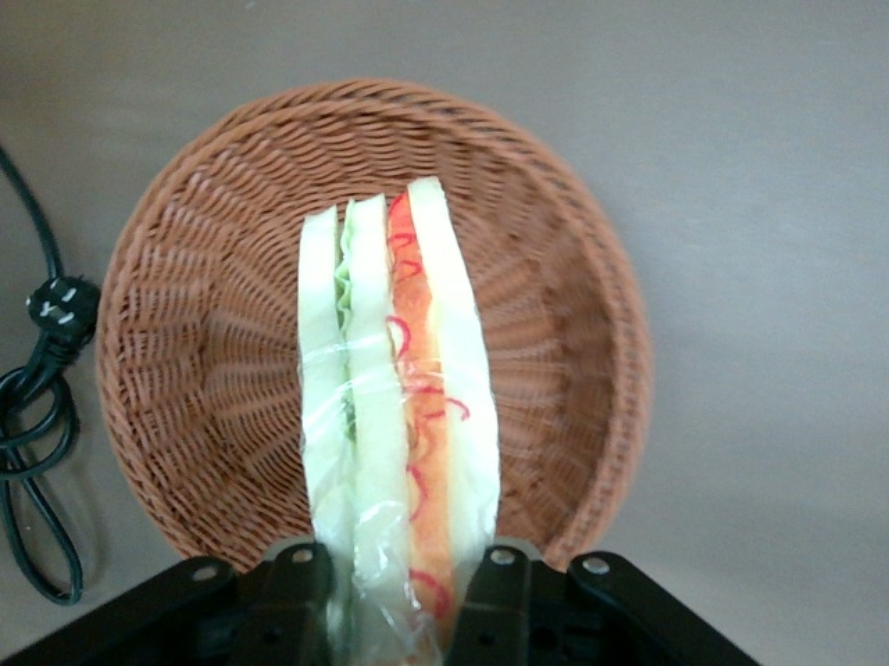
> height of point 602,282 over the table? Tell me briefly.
Its height is 60mm.
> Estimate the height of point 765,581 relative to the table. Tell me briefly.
It's 0mm up.
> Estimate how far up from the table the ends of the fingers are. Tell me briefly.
I'd estimate 165mm.
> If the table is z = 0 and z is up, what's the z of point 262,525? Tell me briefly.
Its height is 25mm.
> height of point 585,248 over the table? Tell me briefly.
It's 61mm up.
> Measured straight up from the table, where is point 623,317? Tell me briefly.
Its height is 60mm.
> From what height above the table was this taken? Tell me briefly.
The camera is at 318mm.
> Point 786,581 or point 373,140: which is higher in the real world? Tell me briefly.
Point 373,140 is higher.
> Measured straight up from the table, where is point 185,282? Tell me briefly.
Its height is 27mm.
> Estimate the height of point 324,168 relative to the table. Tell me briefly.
Its height is 22mm.
